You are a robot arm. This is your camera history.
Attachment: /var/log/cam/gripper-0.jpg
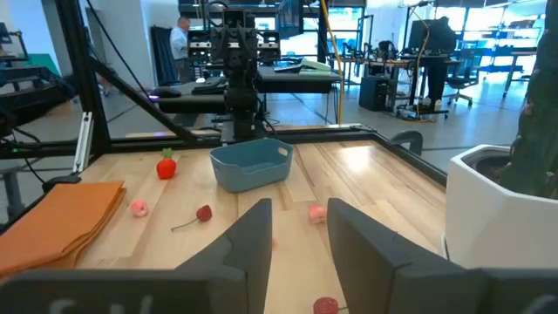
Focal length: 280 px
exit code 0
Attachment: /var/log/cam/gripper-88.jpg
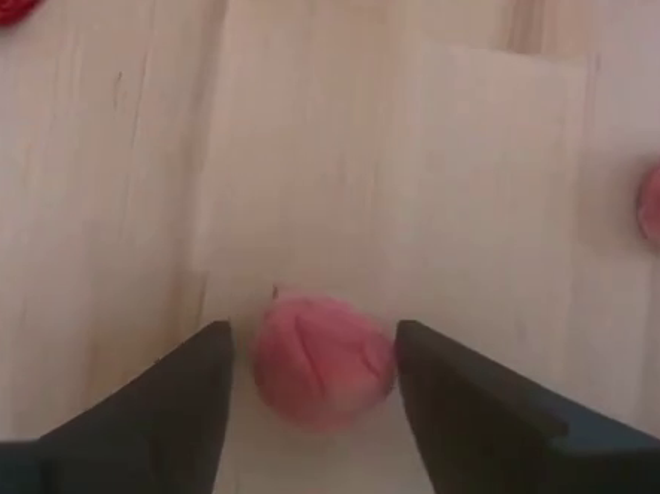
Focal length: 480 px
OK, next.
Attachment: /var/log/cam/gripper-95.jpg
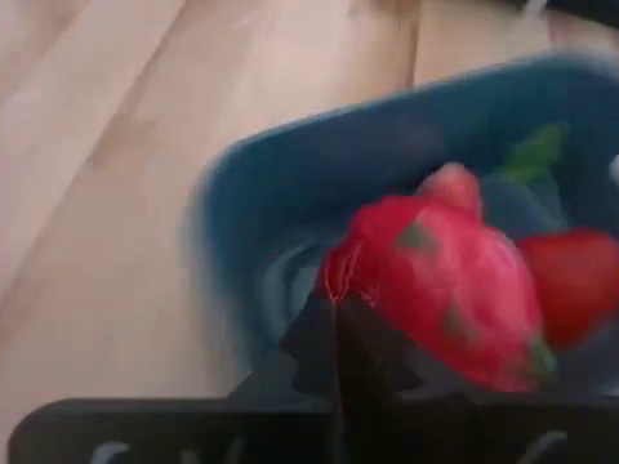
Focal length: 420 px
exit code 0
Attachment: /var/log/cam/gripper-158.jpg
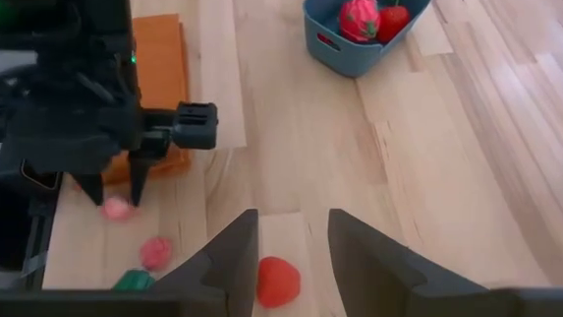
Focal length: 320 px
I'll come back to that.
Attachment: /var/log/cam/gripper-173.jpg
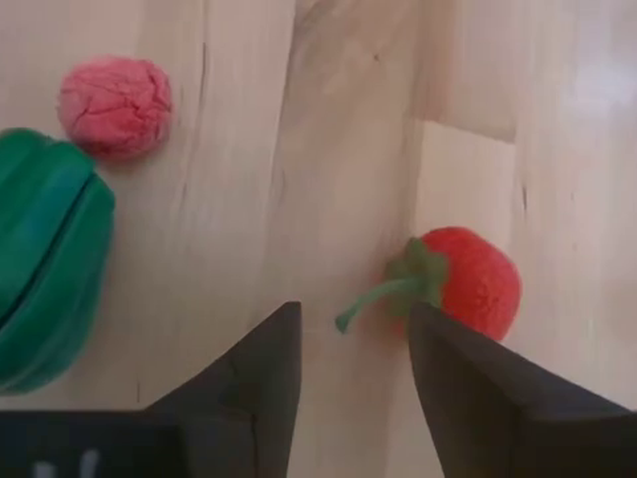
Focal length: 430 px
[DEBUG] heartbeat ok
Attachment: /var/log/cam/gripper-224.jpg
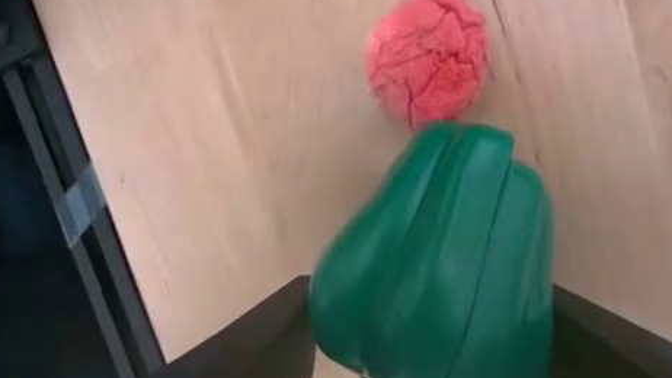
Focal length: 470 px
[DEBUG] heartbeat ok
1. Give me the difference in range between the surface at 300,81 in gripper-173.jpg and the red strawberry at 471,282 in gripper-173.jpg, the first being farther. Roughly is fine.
2 centimetres
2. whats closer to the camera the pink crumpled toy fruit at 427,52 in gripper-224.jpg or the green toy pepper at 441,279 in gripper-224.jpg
the green toy pepper
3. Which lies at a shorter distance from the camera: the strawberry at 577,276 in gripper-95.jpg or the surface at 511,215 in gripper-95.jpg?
the strawberry at 577,276 in gripper-95.jpg
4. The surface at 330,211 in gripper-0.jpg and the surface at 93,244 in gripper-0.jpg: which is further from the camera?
the surface at 93,244 in gripper-0.jpg
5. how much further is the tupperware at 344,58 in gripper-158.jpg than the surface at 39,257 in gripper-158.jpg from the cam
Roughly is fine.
8 centimetres
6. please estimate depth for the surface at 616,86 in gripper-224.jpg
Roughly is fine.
10 centimetres
